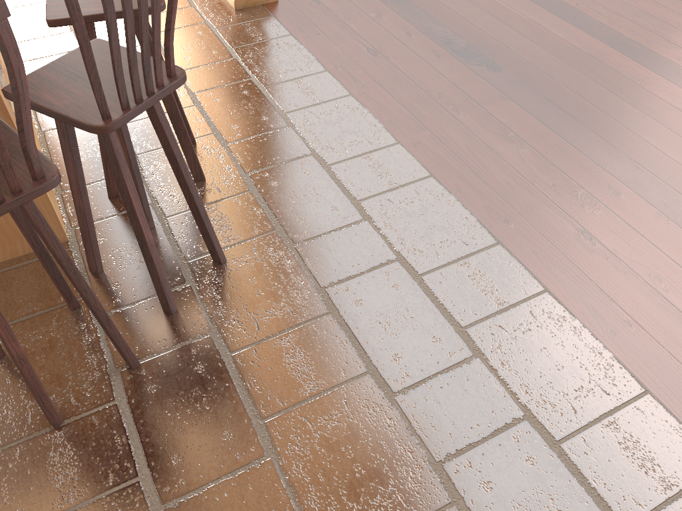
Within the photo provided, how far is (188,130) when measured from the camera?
2953 mm

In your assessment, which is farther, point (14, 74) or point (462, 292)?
point (462, 292)

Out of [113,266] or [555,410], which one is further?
[113,266]

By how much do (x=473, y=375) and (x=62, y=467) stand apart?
139cm

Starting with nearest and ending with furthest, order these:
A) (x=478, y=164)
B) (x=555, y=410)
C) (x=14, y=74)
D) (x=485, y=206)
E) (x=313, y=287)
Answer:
(x=14, y=74)
(x=555, y=410)
(x=313, y=287)
(x=485, y=206)
(x=478, y=164)

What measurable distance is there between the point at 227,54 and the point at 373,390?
8.18ft

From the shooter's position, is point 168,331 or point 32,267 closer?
point 168,331

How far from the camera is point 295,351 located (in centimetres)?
216

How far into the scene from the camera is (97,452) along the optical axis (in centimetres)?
189

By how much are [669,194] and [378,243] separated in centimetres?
142

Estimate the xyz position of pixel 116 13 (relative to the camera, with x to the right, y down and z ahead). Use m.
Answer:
(-0.82, -0.88, 2.16)

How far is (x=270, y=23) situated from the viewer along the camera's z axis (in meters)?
3.96

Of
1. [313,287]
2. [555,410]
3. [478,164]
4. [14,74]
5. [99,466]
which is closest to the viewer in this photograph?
[14,74]

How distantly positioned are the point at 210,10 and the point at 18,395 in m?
3.00

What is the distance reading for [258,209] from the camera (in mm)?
2690

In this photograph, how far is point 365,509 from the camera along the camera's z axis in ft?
5.82

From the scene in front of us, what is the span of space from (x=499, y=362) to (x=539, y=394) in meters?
0.17

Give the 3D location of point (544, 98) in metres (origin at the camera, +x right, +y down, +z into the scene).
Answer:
(1.15, -0.89, 3.34)

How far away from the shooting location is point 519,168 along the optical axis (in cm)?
290

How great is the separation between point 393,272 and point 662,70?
2.37 m

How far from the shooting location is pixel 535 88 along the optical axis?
135 inches

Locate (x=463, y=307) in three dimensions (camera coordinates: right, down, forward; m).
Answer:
(0.48, 0.20, 2.30)

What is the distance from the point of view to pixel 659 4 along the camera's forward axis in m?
4.19
